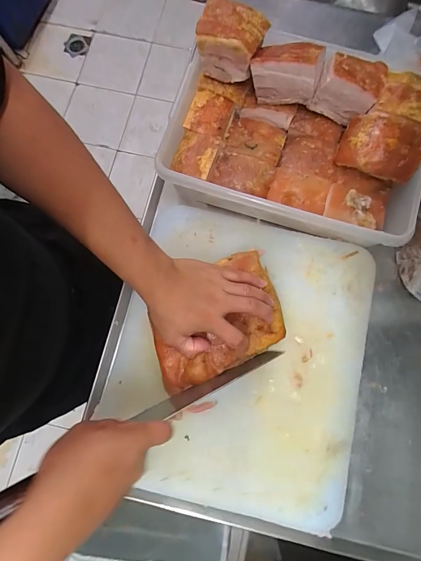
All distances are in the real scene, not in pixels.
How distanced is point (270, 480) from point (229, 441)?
0.07 metres

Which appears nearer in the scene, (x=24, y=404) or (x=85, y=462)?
(x=85, y=462)

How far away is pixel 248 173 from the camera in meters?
0.45

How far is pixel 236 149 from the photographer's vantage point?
46.4 centimetres

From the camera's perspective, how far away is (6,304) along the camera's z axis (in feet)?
1.19

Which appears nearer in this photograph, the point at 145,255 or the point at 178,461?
the point at 145,255

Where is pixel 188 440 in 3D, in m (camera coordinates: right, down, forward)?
(-0.029, 0.216, 0.434)

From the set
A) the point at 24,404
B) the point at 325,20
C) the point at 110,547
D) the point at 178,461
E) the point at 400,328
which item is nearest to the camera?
the point at 24,404

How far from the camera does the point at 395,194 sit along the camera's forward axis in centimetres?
43.2

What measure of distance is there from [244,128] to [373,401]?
0.45 m

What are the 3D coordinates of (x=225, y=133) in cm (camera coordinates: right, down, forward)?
(2.3, -22.6, 46.8)

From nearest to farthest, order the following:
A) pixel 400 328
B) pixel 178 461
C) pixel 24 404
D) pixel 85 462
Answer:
pixel 85 462
pixel 24 404
pixel 178 461
pixel 400 328

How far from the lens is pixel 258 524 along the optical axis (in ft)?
1.37

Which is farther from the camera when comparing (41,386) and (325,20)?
(325,20)

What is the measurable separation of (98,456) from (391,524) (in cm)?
41.8

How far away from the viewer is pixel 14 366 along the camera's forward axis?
1.229 ft

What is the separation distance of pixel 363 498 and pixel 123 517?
2.273ft

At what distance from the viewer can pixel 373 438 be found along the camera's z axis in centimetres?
44.6

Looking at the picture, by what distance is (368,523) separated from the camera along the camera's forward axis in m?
0.43

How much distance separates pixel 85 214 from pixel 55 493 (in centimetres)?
23.4

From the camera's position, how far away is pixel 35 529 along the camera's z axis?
0.23 meters

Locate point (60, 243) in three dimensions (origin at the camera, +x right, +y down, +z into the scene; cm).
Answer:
(-20.9, -5.3, 44.4)

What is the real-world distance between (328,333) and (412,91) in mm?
352
